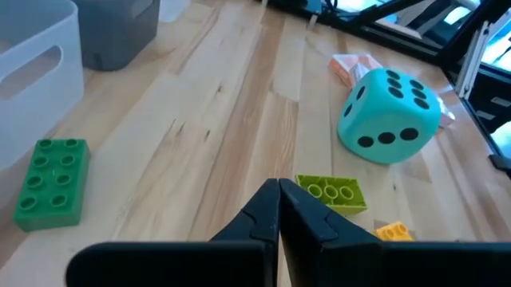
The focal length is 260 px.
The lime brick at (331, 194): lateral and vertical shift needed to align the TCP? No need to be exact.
That's 6 centimetres right and 7 centimetres down.

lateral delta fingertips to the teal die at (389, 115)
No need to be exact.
12 centimetres right to line up with the teal die at (389, 115).

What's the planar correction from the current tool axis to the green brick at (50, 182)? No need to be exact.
The sideways and vertical offset from the gripper's axis to the green brick at (50, 182) is 15 centimetres left and 3 centimetres down.

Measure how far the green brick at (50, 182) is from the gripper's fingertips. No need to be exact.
About 16 centimetres straight-line.

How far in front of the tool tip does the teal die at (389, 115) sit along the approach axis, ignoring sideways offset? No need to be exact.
Close to 16 centimetres.

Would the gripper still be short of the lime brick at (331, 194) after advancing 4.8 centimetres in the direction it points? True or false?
true

